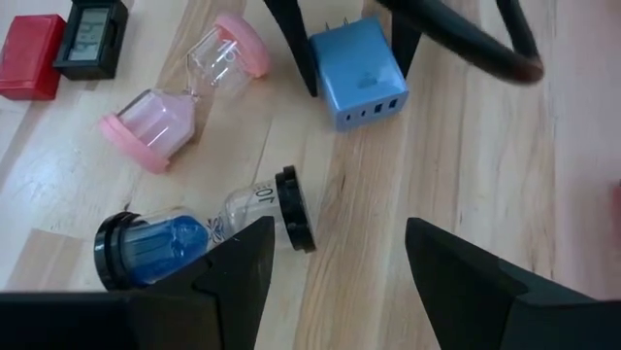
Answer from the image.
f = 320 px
Prompt: Seen from the camera, is the motion right or left when the hand shifts sideways from where the red block at (29, 74) is to where the blue charger block at (363, 82) is?
A) right
B) left
Response: A) right

Prompt: If you extend the line from the black cap at (287, 184) through the red block at (29, 74) beyond the red block at (29, 74), does it keep heading left or right horizontally?
A) right
B) left
Response: B) left

